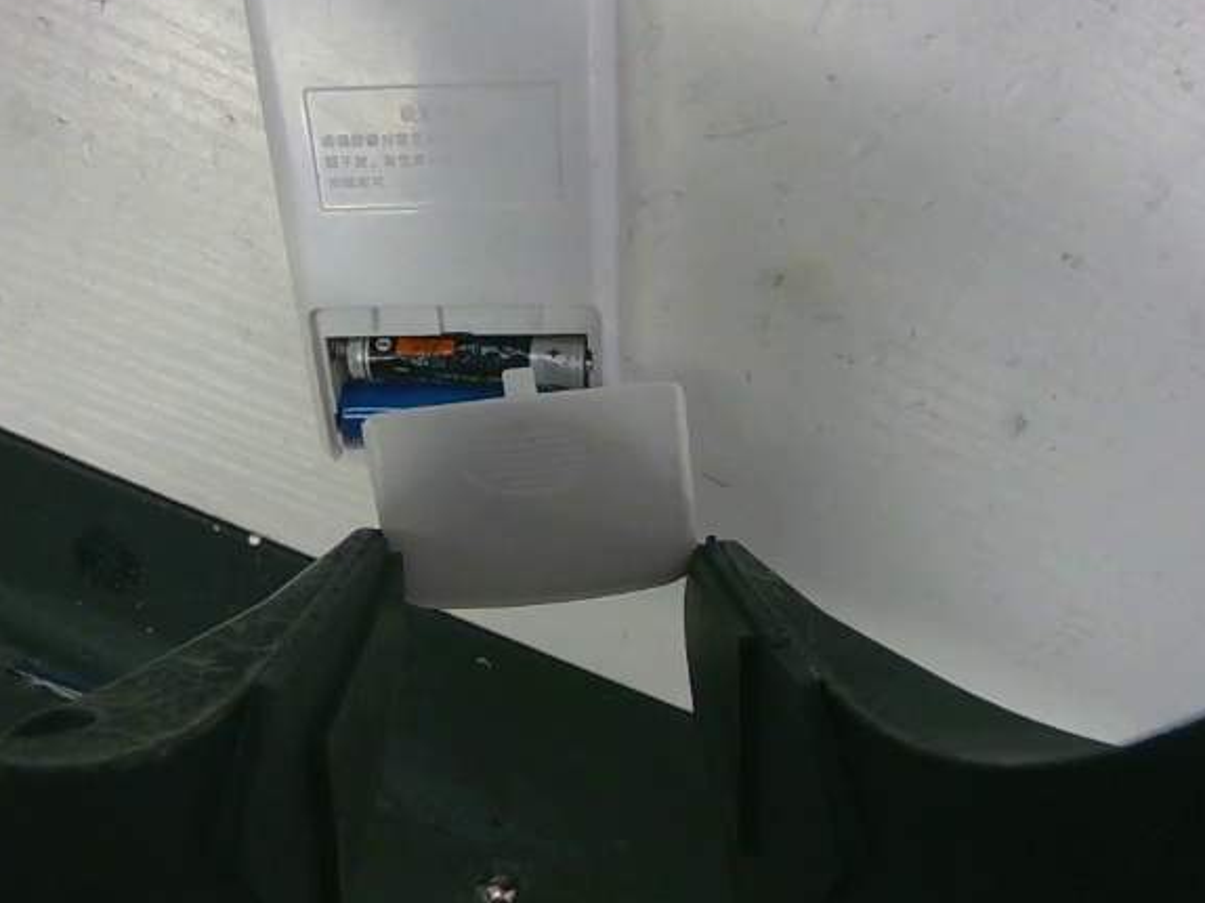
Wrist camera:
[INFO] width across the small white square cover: 4.8 cm
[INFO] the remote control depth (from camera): 13.6 cm
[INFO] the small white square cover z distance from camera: 13.9 cm
